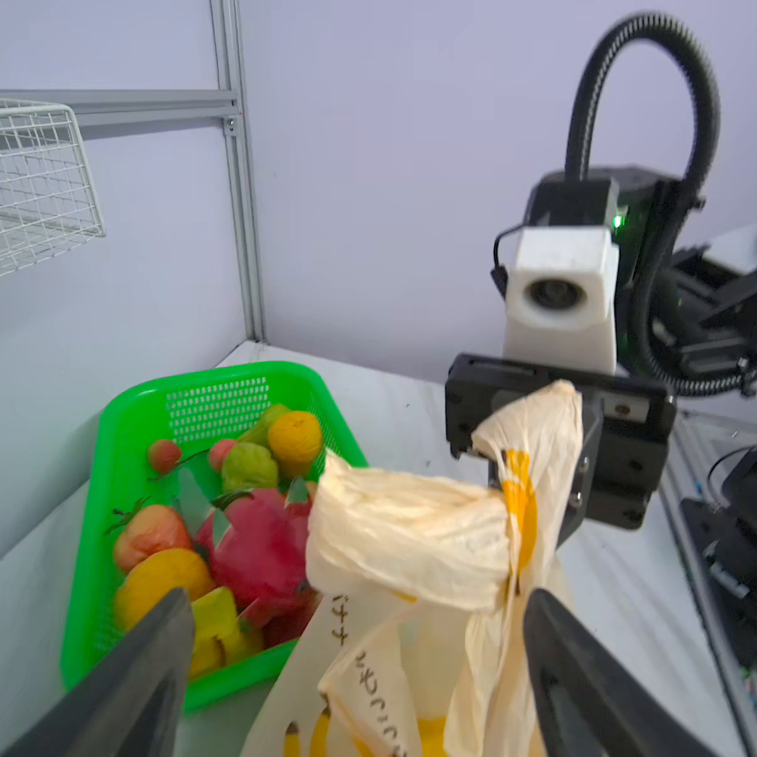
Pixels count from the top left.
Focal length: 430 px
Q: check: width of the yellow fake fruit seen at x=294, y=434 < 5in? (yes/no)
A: yes
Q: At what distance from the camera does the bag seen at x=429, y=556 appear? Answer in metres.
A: 0.131
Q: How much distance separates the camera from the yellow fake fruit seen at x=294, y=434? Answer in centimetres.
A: 50.3
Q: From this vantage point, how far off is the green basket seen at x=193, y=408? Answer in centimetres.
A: 57.5
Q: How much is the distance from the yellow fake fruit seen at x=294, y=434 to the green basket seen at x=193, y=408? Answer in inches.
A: 6.5
